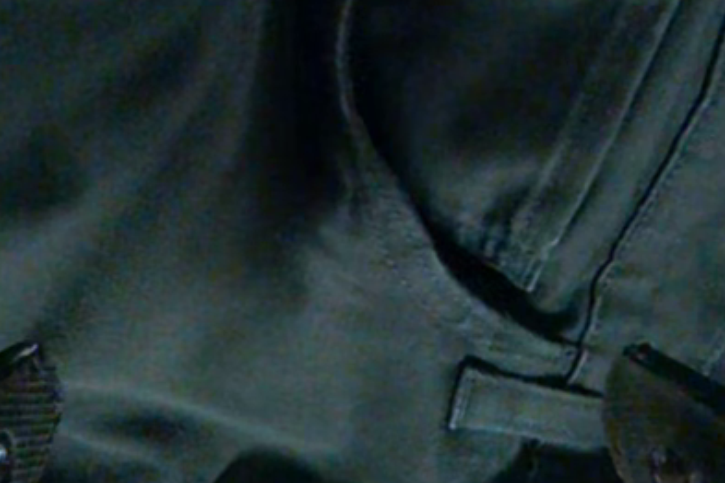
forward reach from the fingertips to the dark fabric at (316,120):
5.6 centimetres
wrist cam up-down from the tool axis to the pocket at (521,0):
4.9 centimetres up
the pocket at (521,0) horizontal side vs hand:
Right
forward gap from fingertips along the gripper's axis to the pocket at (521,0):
5.7 centimetres
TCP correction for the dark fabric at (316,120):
0.3 centimetres left; 2.2 centimetres up
